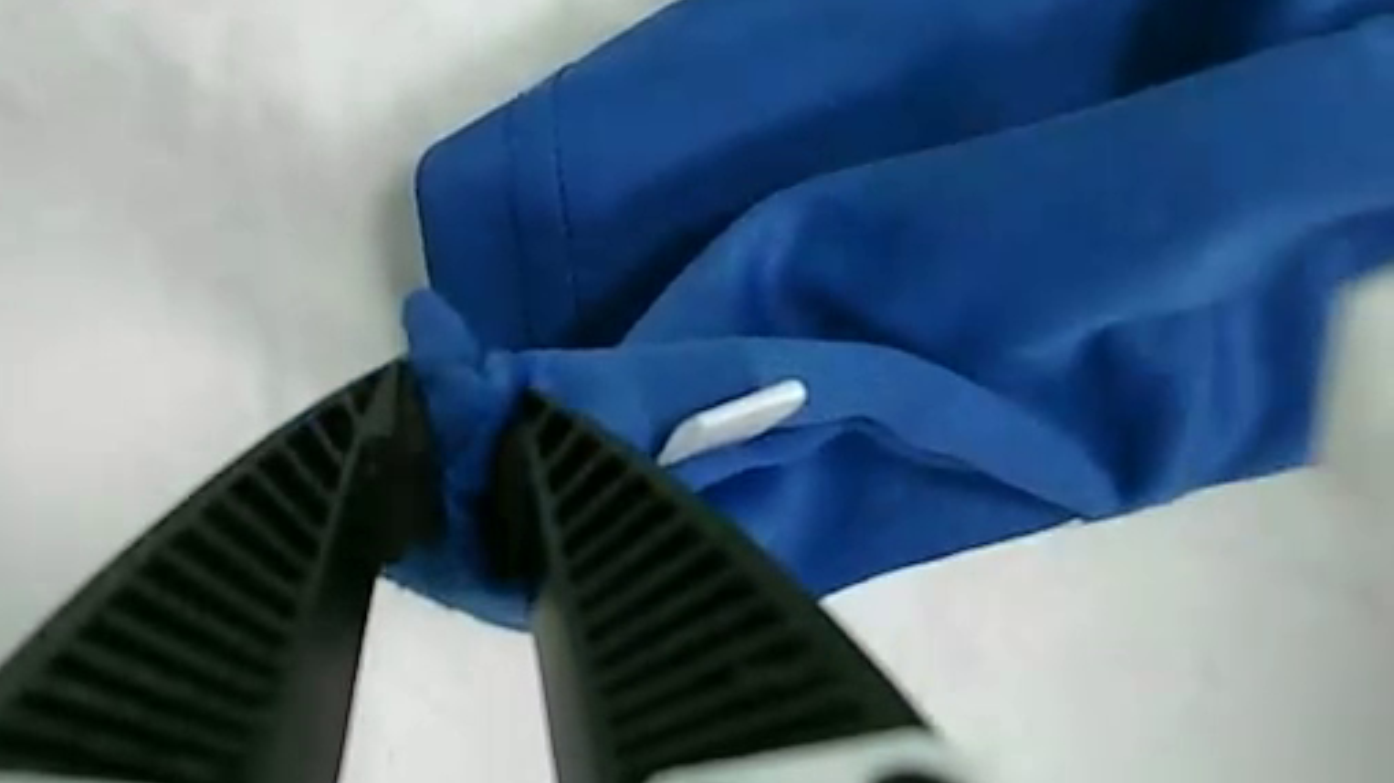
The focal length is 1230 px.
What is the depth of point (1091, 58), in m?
0.163
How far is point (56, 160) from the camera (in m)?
0.187
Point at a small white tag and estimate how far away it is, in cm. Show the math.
Position in the image: (732, 422)
Edge pixels: (664, 449), (807, 393)
Size in the image = sqrt((807 - 664)^2 + (449 - 393)^2) = 154 px
Physical size ≈ 1.8 cm
Distance from the camera = focal length * physical size / size in the image = 1230 * 1.8 / 154 = 14.4 cm
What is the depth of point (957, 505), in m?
0.168
